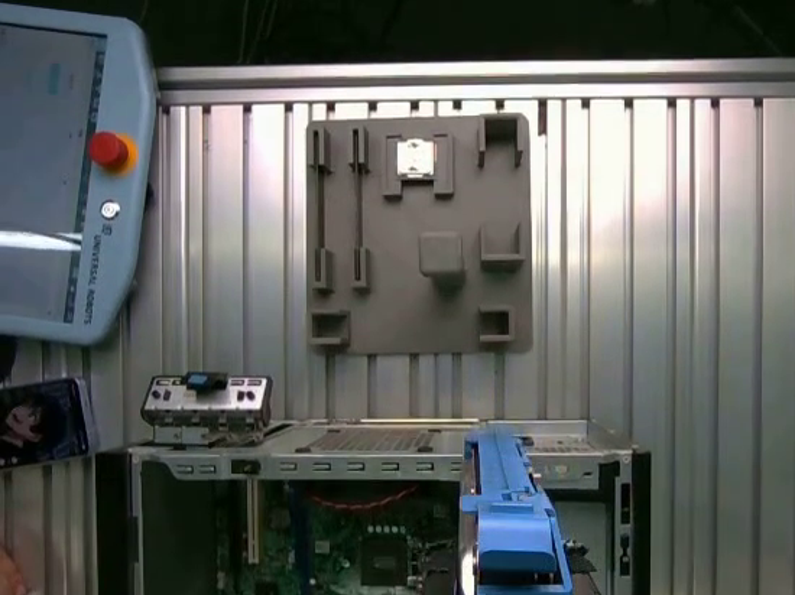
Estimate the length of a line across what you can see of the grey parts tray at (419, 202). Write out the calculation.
Real span ~ 21.5 cm
Opposite edges: (417, 118), (421, 352)
Span in pixels = sqrt((421 - 417)**2 + (352 - 118)**2) = 234 px
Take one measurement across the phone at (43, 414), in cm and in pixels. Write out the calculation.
Real span ~ 7.4 cm
Opposite edges: (39, 384), (50, 461)
Span in pixels = sqrt((50 - 39)**2 + (461 - 384)**2) = 78 px
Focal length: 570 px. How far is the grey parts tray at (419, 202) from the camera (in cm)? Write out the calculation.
Distance = focal length * real span / span in pixels = 570 * 21.5 / 234 = 52.4 cm
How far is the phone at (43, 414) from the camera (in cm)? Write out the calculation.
Distance = focal length * real span / span in pixels = 570 * 7.4 / 78 = 54.1 cm
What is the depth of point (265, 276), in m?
0.54
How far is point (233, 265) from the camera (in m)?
0.54
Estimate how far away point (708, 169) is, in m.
0.53
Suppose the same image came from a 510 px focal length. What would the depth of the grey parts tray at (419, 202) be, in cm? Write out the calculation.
Distance = focal length * real span / span in pixels = 510 * 21.5 / 234 = 46.9 cm
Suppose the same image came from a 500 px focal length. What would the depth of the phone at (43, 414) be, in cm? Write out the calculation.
Distance = focal length * real span / span in pixels = 500 * 7.4 / 78 = 47.4 cm
